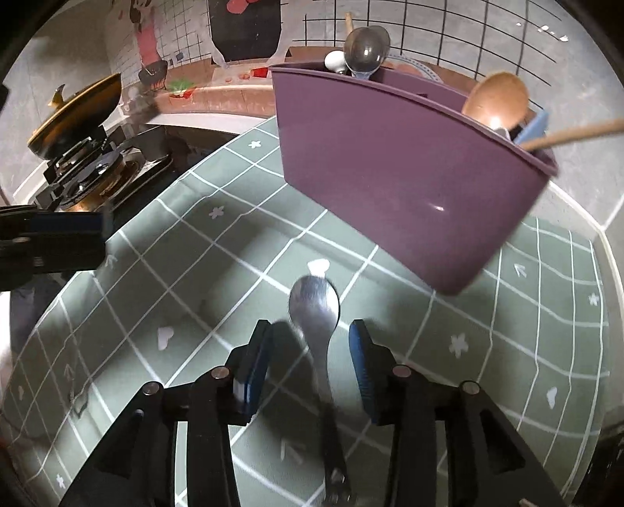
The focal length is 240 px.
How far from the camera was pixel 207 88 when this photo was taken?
0.33 metres

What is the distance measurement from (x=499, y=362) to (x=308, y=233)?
0.523 ft

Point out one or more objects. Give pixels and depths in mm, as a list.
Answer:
- steel spoon [314,312]: 133 mm
- purple caddy [390,176]: 119 mm

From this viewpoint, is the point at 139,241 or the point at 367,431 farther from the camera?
the point at 139,241

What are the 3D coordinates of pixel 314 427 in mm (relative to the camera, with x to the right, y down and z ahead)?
(2, 79, 98)

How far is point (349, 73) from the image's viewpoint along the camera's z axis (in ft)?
0.49

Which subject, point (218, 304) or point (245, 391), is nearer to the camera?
point (245, 391)

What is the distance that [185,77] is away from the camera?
340 millimetres

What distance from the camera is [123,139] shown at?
282 mm

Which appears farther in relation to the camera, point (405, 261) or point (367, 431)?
point (405, 261)

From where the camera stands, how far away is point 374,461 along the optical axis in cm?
8.5

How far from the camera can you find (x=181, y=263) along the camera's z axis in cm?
15.7

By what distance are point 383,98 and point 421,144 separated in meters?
0.03

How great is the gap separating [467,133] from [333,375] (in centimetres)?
12.8

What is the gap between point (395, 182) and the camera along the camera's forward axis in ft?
0.39

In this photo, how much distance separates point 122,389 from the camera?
100mm

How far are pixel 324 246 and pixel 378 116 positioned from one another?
0.09m

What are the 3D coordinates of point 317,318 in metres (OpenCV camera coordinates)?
(0.004, 0.030, 0.131)
